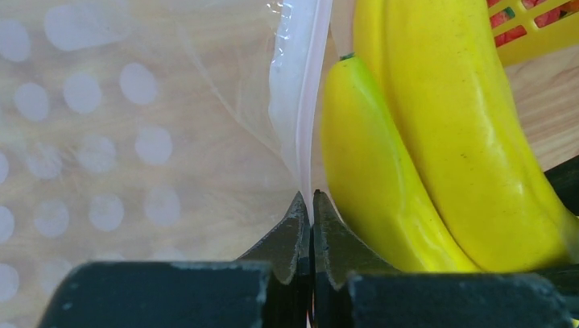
Depth estimate for the spot at pixel [572, 147], please. (in cm) Number only. Answer: 34.8
Please give distance of the spot at pixel [92, 235] from the spot at pixel [455, 141]. (in cm) Number only. Answer: 27.4
Depth order question: does the spot at pixel [92, 235] come after the spot at pixel [399, 93] going away from the camera? Yes or no? Answer: yes
Which of the two, the spot at pixel [455, 141] or the spot at pixel [113, 137], is further from the camera? Answer: spot at pixel [113, 137]
